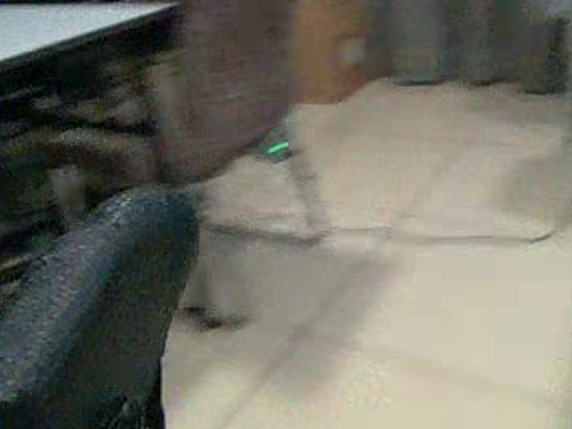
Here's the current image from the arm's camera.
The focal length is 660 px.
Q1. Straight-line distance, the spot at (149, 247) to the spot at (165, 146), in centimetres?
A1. Close to 106.4cm.

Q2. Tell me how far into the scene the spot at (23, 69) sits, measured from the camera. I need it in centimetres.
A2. 91.9cm or so.

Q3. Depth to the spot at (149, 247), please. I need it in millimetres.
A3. About 84mm.

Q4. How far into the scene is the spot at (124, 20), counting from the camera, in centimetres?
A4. I'd estimate 100.7cm.

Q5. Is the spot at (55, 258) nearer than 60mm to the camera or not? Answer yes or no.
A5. No.

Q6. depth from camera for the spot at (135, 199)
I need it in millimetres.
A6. The camera is 91mm from the spot at (135, 199).

